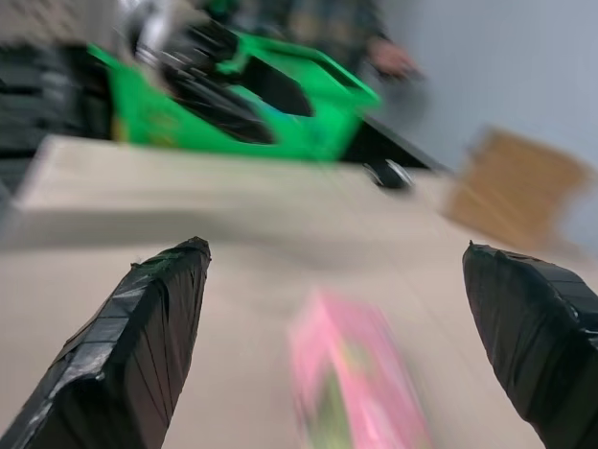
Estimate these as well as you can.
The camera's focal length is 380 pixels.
Operator: Estimate the distance between the camera and the surface at x=162, y=84. I need it in centimeters. Answer in JSON.
Robot: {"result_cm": 27.7}
Operator: Estimate the distance between the camera and the surface at x=556, y=278. I need it in centimeters. Answer in JSON.
Robot: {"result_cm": 7.1}
Operator: Estimate the distance between the camera and the surface at x=369, y=358. I need it in centimeters. Answer in JSON.
Robot: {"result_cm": 23.4}
Operator: Estimate the distance between the camera and the surface at x=487, y=321. I need it in centimeters. Answer in JSON.
Robot: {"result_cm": 8.9}
Operator: Estimate the distance between the camera and the surface at x=586, y=312. I need it in centimeters. Answer in JSON.
Robot: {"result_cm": 6.2}
